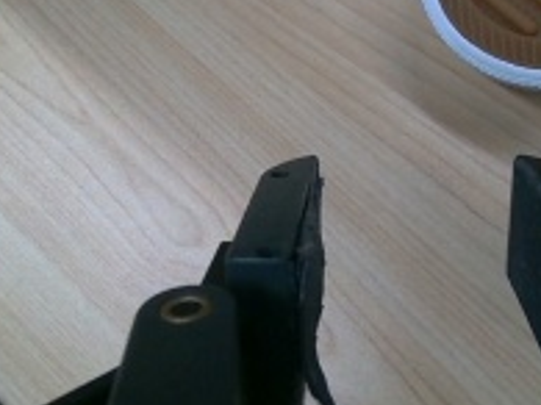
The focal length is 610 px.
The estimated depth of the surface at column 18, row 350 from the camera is 0.195 meters.
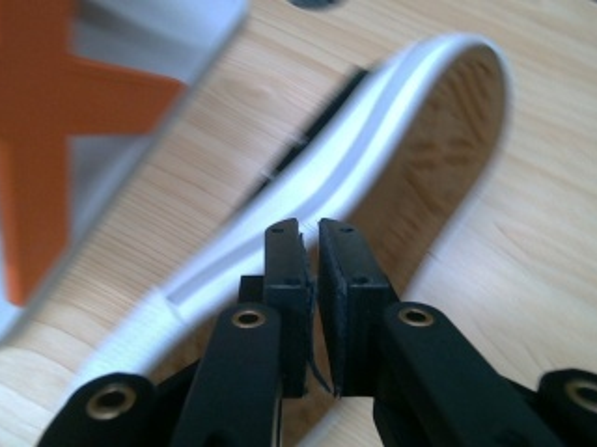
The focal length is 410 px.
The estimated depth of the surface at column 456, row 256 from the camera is 0.223 meters.
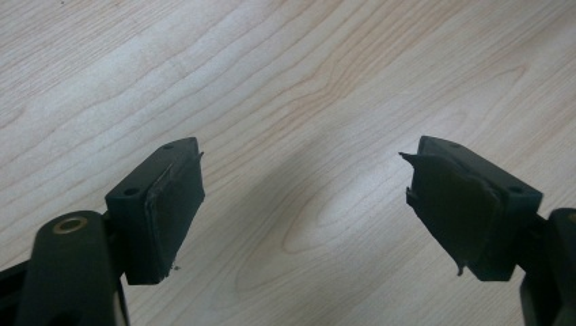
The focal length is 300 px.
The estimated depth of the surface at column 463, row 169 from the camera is 0.082 meters.
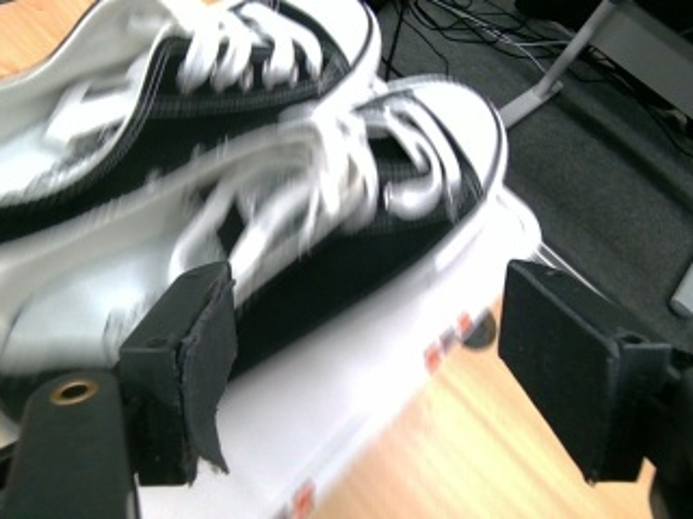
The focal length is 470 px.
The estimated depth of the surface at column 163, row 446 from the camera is 0.070 meters.
